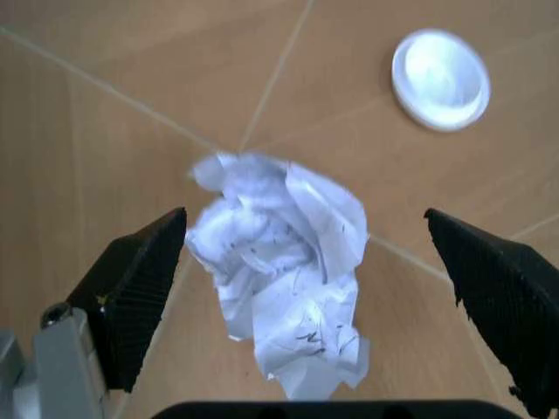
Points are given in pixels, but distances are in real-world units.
Measured point to point, the spot at pixel [375, 319] and the spot at pixel [53, 41] are 44.5 centimetres apart.
Along the camera's viewing axis, the spot at pixel [193, 106] is 31.5 centimetres out.
Of the two, the spot at pixel [375, 319] and the spot at pixel [53, 41], the one nearest the camera is the spot at pixel [375, 319].
The camera sees the spot at pixel [420, 139] at a depth of 29.7 centimetres.
The distance of the spot at pixel [314, 55] from the spot at pixel [420, 139] is about 13.9 centimetres.
